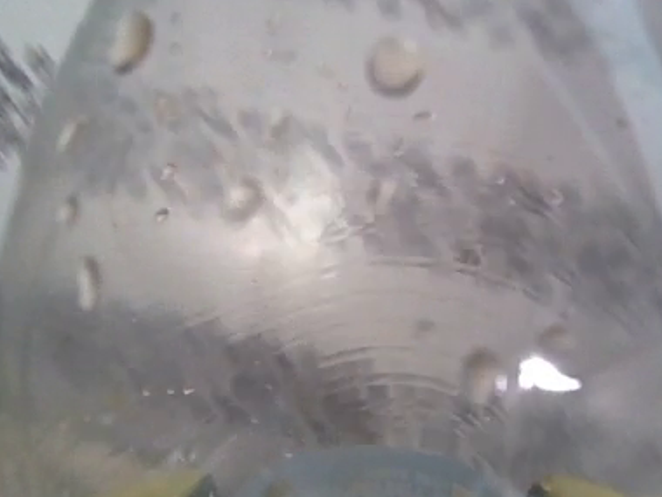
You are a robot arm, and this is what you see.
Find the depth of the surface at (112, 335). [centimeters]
25.6

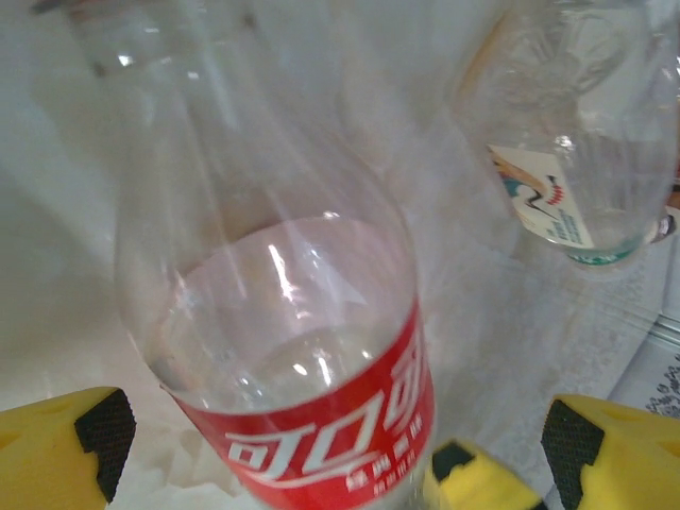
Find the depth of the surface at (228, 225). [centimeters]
11.8

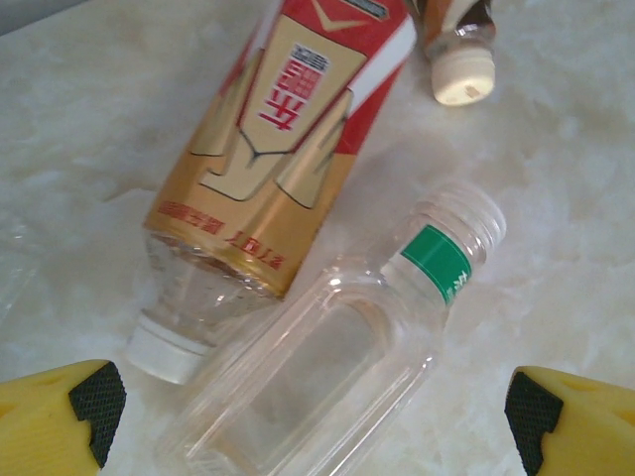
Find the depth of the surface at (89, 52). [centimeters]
21.4

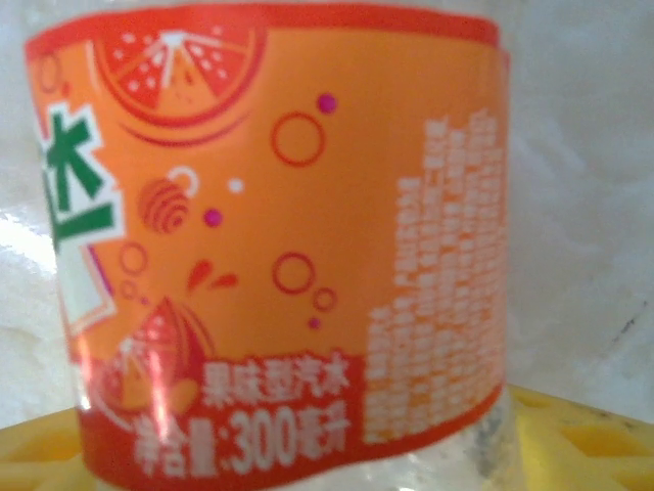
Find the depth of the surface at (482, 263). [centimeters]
6.4

